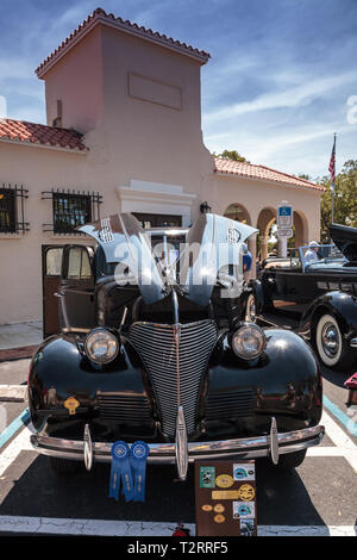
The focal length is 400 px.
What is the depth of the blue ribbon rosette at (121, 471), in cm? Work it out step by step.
Edge pixels: (117, 441), (117, 499)
Actual size ≈ 31.8 cm
Size in pixels = 499 - 441 = 58 px
Depth = focal length * actual size / size in pixels = 400 * 31.8 / 58 = 219.3 cm
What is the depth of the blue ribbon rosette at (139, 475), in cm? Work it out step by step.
Edge pixels: (140, 441), (135, 501)
Actual size ≈ 33.1 cm
Size in pixels = sqrt((140 - 135)^2 + (501 - 441)^2) = 60 px
Depth = focal length * actual size / size in pixels = 400 * 33.1 / 60 = 220.7 cm
